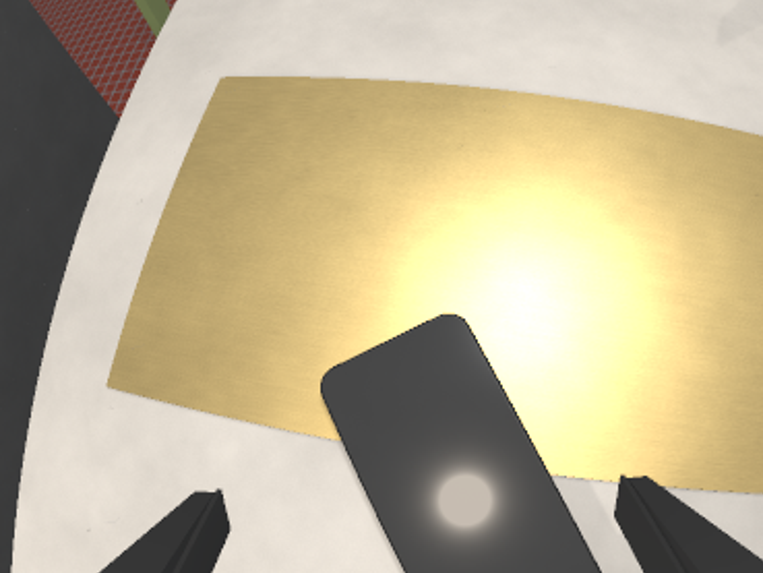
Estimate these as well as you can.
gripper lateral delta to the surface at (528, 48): 3in to the right
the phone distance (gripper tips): 6in
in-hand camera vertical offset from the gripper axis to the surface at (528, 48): 6in up
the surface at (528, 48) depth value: 13in
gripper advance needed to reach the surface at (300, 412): 6in
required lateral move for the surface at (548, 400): Right
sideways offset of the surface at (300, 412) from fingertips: 2in to the left
